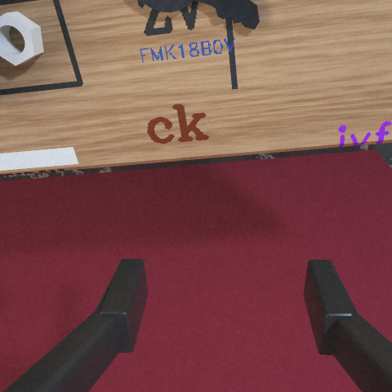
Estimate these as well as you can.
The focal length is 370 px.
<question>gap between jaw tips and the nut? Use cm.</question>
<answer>about 11.0 cm</answer>
